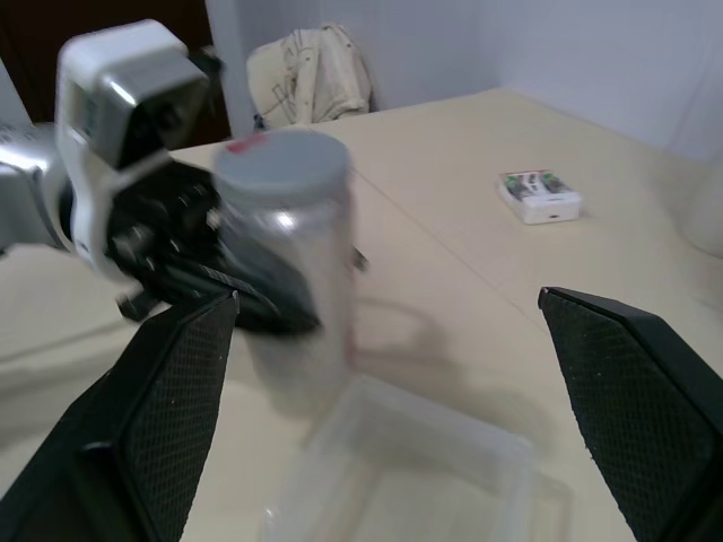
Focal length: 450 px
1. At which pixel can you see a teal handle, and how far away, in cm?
not in this picture
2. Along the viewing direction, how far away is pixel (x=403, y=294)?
about 37.8 centimeters
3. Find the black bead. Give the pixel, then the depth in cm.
not found
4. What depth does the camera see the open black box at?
not in view
